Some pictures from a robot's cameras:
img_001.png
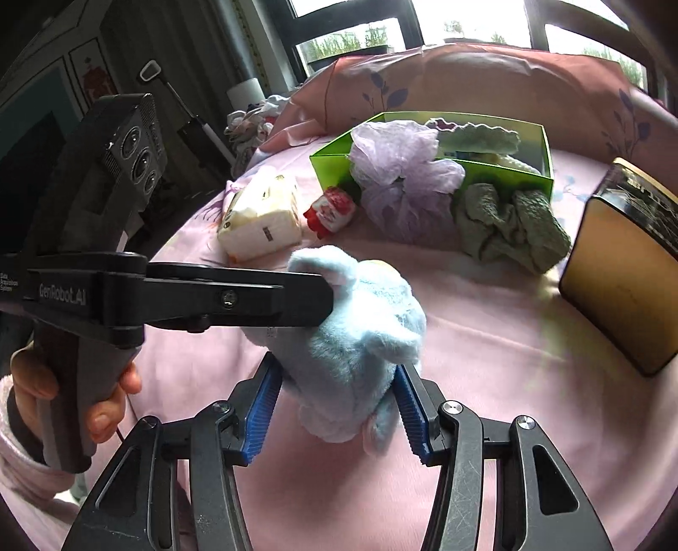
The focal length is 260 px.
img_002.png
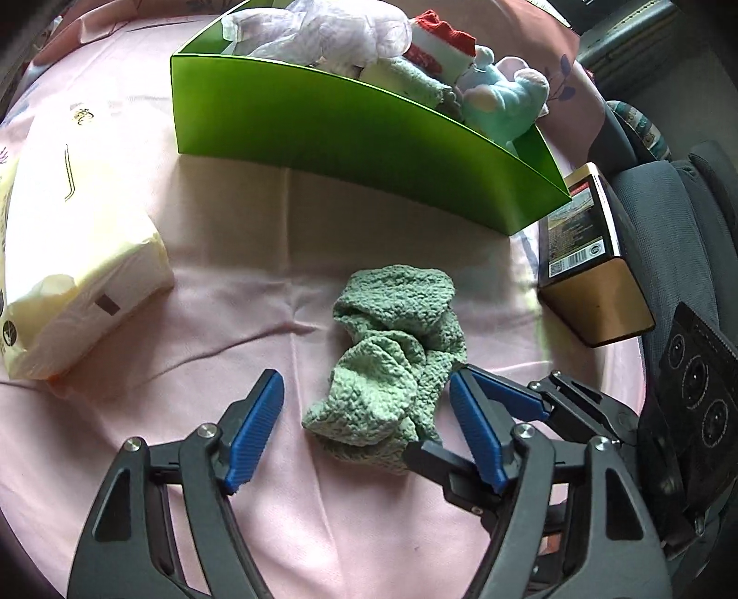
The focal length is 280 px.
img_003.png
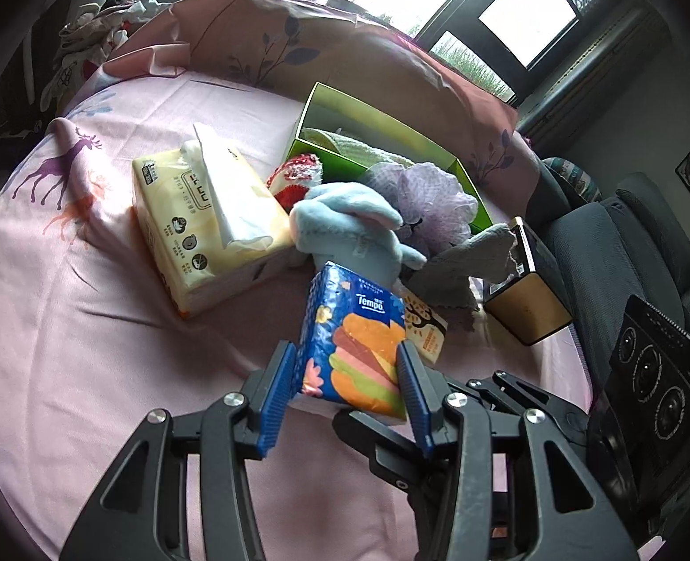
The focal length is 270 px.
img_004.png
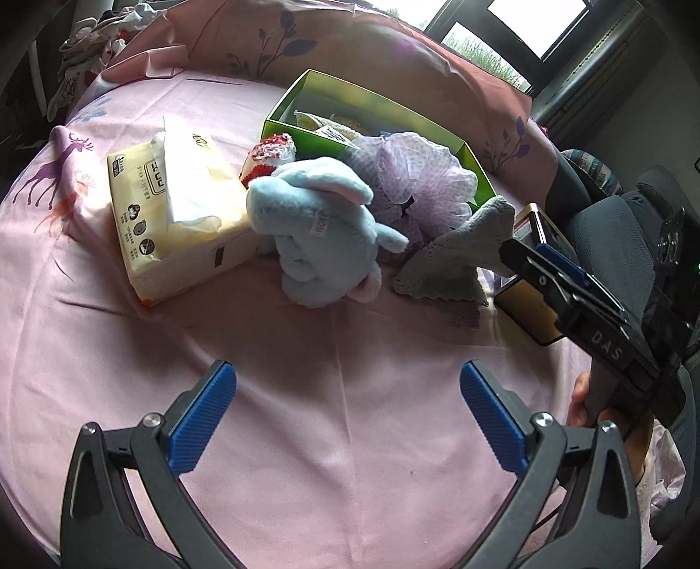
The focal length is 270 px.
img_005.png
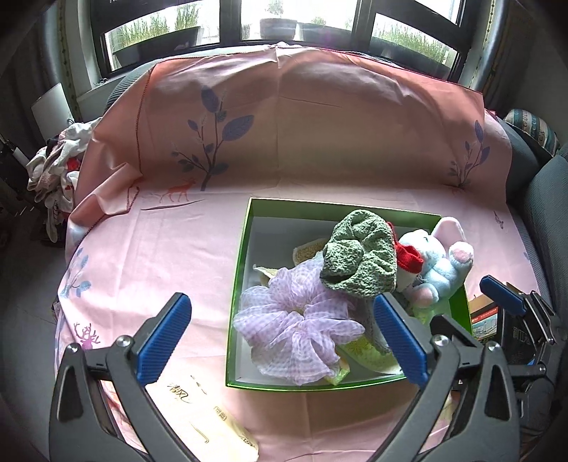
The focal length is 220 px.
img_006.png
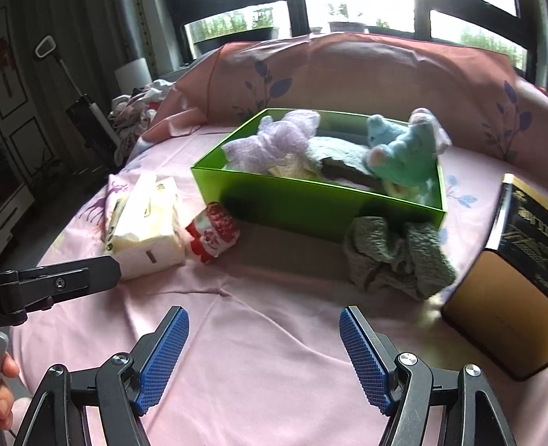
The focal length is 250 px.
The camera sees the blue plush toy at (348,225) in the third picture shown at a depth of 15.8 centimeters.
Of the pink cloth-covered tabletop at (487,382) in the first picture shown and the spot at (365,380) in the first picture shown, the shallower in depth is the spot at (365,380) in the first picture shown.
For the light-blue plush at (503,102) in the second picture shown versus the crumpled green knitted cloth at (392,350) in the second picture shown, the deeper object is the light-blue plush.
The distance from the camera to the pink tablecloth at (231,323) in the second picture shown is 11.8 centimeters.
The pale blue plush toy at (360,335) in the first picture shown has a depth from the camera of 10.0 centimeters.
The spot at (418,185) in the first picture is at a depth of 19.4 centimeters.
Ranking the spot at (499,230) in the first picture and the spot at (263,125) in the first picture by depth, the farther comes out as the spot at (263,125) in the first picture.
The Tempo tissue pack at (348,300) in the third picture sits 12.7 centimeters from the camera.
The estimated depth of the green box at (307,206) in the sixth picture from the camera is 23.8 centimeters.
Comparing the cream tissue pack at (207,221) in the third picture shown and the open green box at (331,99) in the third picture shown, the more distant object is the open green box.
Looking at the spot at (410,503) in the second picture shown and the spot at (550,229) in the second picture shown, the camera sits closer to the spot at (410,503) in the second picture shown.
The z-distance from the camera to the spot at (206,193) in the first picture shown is 191.1 centimeters.
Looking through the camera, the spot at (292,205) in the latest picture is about 24.6 centimeters away.
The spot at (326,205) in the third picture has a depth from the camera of 16.9 centimeters.
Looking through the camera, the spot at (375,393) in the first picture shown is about 10.0 centimeters away.
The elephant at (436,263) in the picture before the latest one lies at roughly 20.6 centimeters from the camera.
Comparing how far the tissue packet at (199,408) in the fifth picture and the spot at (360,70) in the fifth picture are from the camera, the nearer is the tissue packet at (199,408) in the fifth picture.
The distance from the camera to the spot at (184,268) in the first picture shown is 6.4 centimeters.
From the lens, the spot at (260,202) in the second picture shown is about 14.1 centimeters away.
